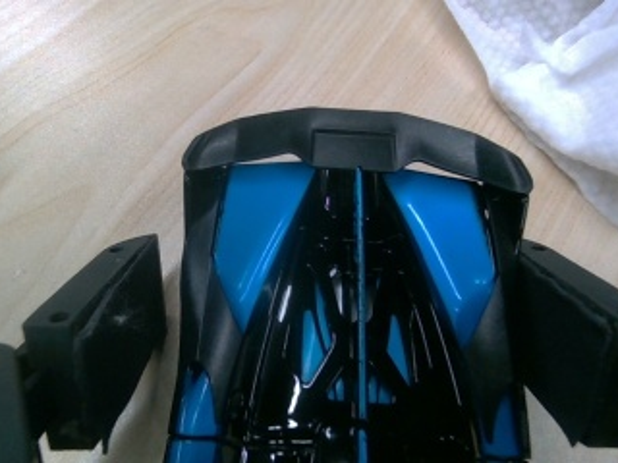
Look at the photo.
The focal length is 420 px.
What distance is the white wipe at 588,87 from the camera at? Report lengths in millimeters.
124
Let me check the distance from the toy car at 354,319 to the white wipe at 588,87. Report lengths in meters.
0.106
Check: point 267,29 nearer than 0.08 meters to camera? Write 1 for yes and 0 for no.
0
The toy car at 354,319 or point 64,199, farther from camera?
point 64,199
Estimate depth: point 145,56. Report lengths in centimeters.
13.3
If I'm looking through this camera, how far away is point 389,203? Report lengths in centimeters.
7.6
